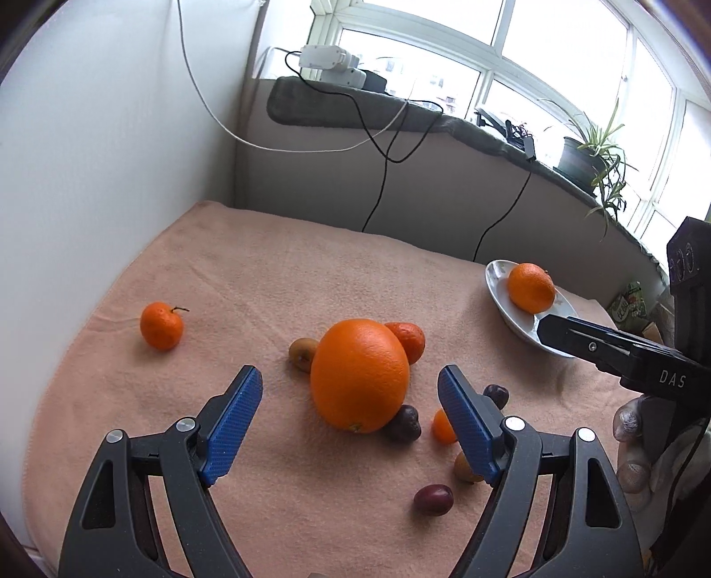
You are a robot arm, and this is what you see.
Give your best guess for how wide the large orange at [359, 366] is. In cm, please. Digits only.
6.0
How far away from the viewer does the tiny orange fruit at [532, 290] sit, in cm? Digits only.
28.9
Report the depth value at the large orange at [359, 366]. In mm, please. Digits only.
148
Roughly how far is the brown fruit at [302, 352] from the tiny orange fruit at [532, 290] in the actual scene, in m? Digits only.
0.284
